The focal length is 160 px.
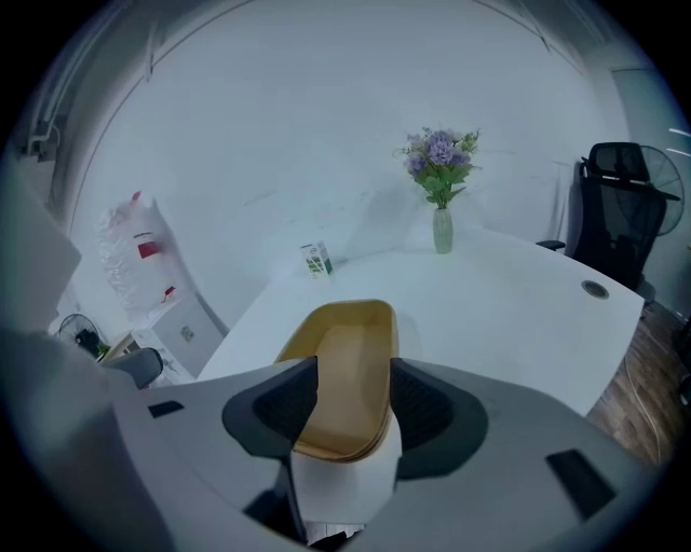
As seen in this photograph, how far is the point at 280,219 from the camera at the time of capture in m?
0.527

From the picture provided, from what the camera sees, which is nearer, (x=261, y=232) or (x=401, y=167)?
(x=401, y=167)

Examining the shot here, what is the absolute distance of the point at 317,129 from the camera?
1.340 ft

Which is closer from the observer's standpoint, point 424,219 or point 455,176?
point 455,176

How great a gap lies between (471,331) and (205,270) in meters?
0.912

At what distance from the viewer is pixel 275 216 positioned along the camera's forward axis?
0.521 metres

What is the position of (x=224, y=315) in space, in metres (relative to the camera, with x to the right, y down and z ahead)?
(-0.625, 0.182, 0.694)

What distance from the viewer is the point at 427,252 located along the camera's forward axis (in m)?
0.475

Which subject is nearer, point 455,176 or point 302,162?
point 455,176

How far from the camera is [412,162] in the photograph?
0.310 meters

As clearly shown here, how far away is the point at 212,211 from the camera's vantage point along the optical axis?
1.617ft

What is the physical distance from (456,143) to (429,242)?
34.0cm

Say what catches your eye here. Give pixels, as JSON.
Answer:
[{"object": "container", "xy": [347, 367]}]

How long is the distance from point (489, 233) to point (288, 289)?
0.757 m

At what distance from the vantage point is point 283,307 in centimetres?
40.7

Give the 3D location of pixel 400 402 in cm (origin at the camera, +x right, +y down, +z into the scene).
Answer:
(3.0, 7.3, 8.0)

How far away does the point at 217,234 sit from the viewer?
53.2cm
